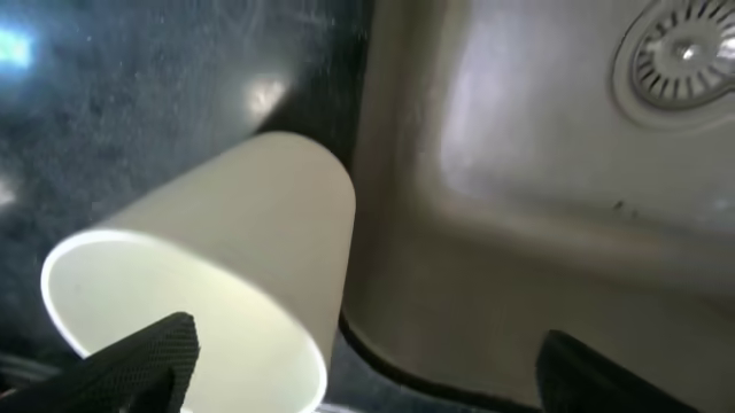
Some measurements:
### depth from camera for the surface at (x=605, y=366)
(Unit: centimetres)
Somewhere near 7.4 cm.

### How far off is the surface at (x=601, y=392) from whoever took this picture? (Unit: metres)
0.069 m, roughly.

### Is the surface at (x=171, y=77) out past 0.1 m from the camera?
Yes

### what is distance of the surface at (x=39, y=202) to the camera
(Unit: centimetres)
20.5 cm, roughly.

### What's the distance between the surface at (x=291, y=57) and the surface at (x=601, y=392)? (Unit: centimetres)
14.0 cm

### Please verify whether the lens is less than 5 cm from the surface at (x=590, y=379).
No

